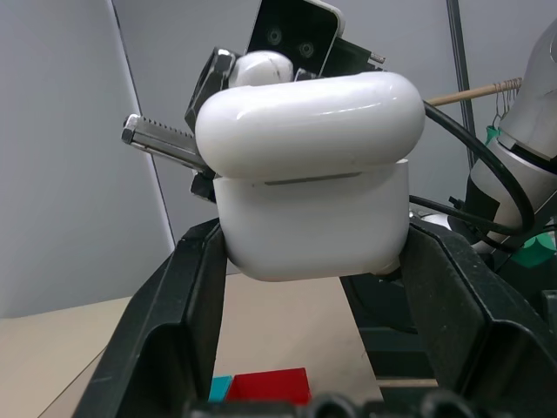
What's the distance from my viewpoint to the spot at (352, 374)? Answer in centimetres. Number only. 33.8
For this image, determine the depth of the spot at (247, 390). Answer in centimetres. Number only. 32.2
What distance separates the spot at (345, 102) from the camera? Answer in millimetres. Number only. 68
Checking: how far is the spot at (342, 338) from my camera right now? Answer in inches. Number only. 16.0
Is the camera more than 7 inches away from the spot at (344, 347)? yes
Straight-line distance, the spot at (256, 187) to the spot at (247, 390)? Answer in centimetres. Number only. 29.7
